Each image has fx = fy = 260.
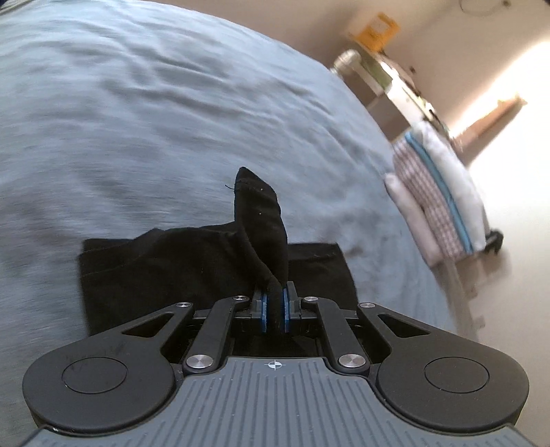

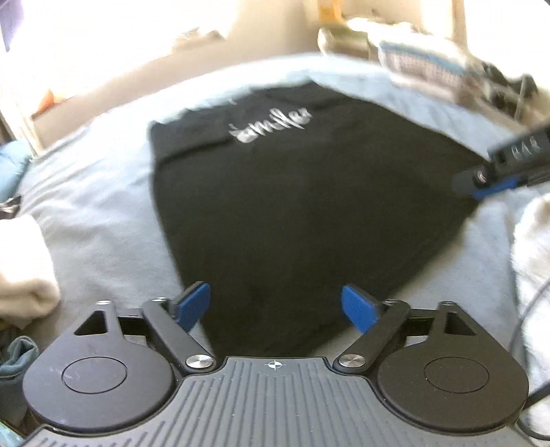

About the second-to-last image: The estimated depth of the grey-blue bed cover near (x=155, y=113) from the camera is 257 millimetres.
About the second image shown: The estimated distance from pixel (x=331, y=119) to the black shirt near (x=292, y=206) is 239 millimetres.
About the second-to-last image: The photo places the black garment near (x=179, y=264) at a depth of 182 millimetres.
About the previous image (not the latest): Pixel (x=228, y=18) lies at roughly 1025 millimetres from the camera.
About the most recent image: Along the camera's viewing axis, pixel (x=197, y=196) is 303 millimetres out.
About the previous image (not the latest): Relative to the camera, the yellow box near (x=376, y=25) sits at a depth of 1113 millimetres.
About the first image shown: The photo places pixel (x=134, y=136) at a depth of 227 millimetres.
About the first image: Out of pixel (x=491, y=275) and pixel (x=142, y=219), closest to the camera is pixel (x=142, y=219).
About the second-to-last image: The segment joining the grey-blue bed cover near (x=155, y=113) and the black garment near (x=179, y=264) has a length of 190 millimetres.
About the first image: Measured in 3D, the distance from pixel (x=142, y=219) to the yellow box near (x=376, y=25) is 1675 millimetres.
